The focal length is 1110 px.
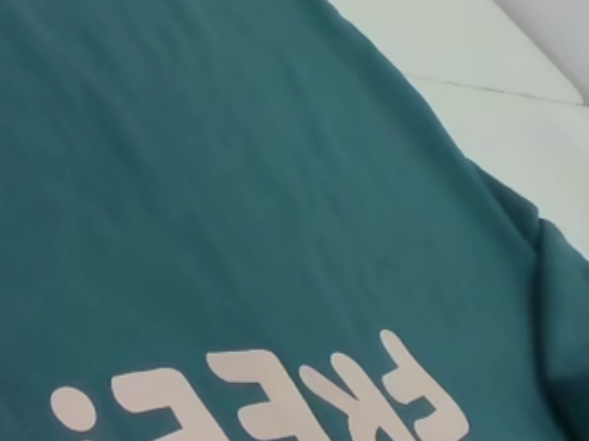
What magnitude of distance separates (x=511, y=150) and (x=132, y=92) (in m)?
0.310

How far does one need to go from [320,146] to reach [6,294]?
223mm

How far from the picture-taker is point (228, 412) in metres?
0.325

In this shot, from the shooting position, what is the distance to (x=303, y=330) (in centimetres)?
38.2

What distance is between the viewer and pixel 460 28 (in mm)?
804

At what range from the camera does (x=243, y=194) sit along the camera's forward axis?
426 mm

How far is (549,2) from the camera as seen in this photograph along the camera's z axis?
918mm

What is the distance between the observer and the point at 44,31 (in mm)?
424

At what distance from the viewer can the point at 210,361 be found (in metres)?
0.338

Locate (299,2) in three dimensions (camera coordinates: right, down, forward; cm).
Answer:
(0.3, -12.3, 62.4)

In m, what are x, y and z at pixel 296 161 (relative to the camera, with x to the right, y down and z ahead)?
(0.001, -0.025, 0.475)

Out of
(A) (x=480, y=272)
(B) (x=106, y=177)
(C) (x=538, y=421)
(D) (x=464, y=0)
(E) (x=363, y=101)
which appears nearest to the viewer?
(B) (x=106, y=177)

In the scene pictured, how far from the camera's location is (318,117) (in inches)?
20.63

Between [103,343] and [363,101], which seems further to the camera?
[363,101]

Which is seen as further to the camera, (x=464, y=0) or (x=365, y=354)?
(x=464, y=0)

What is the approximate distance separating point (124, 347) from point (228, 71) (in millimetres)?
211

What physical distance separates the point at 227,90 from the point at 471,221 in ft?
0.459

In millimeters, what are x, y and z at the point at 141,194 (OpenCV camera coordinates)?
(-53, -9, 383)

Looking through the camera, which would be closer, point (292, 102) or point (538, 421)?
point (538, 421)

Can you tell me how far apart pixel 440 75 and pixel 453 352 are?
29.8cm

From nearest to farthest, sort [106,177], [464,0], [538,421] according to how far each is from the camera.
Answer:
[106,177], [538,421], [464,0]

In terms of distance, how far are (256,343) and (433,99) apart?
0.328 metres

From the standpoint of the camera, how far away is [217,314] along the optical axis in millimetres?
358
